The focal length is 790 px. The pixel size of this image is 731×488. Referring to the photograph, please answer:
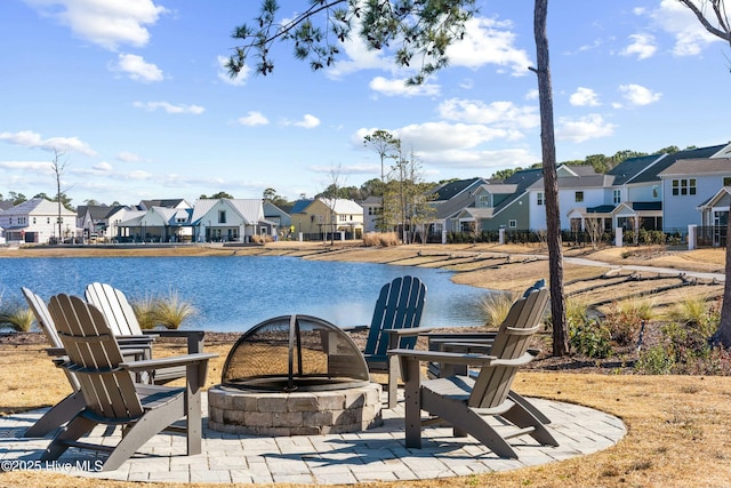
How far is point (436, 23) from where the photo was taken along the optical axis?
11.4m

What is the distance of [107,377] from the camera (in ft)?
15.6

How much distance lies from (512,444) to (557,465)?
0.69m

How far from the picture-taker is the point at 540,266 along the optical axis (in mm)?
33469

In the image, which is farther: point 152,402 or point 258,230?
point 258,230

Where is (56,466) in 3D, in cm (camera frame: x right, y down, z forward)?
(-184, 133, 472)

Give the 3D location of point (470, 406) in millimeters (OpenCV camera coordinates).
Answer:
(666, 1034, 5059)

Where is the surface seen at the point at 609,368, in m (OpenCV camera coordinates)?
(3.02, 1.54, 9.83)

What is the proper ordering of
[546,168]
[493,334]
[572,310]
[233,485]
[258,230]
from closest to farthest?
1. [233,485]
2. [493,334]
3. [546,168]
4. [572,310]
5. [258,230]

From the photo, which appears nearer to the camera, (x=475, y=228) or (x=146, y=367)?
(x=146, y=367)

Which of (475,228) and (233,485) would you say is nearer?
(233,485)

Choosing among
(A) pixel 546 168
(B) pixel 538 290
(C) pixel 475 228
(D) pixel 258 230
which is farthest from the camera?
(D) pixel 258 230

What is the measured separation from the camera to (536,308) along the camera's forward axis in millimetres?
5109

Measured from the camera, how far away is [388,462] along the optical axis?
192 inches

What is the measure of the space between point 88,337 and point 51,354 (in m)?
1.12

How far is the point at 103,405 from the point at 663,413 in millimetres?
4226

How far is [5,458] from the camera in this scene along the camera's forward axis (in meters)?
4.93

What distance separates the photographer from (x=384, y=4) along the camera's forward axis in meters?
11.3

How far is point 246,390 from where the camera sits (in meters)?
5.82

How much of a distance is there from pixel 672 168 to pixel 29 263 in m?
41.2

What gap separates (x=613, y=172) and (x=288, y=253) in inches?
965

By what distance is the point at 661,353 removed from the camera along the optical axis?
944 cm

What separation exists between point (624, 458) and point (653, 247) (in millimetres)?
34973
